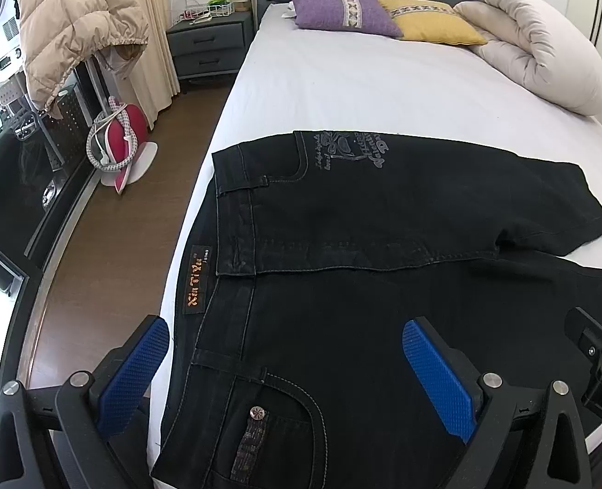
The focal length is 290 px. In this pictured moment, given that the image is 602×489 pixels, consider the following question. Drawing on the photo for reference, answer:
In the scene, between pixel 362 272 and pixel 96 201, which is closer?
pixel 362 272

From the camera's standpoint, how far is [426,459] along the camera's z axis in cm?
15.3

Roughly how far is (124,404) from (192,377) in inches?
5.26

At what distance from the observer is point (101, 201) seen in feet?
3.57

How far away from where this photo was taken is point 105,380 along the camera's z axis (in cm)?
6.2

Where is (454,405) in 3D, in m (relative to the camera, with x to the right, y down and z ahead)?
(0.048, 0.050, 0.070)

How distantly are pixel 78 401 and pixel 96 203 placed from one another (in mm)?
1383

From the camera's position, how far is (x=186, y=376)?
0.613ft

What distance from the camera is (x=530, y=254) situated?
0.27 m

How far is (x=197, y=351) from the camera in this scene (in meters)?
0.20

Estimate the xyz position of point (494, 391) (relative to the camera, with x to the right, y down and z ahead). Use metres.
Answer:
(0.059, 0.044, 0.063)

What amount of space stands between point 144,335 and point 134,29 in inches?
46.92

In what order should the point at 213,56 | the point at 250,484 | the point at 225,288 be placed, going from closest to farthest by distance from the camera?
the point at 250,484
the point at 225,288
the point at 213,56

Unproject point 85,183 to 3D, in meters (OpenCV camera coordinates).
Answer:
(-1.039, -0.295, 1.077)

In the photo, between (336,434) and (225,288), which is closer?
(336,434)

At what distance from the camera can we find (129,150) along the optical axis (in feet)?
3.44

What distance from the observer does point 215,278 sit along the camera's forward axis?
0.802 ft

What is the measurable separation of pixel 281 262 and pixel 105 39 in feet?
3.35

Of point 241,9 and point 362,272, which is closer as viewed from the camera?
point 362,272

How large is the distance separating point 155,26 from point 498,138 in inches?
60.06

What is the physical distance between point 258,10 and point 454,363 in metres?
1.92

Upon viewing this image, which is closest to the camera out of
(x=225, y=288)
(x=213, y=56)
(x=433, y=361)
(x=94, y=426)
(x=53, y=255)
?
(x=94, y=426)

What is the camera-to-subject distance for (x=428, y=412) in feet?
0.58
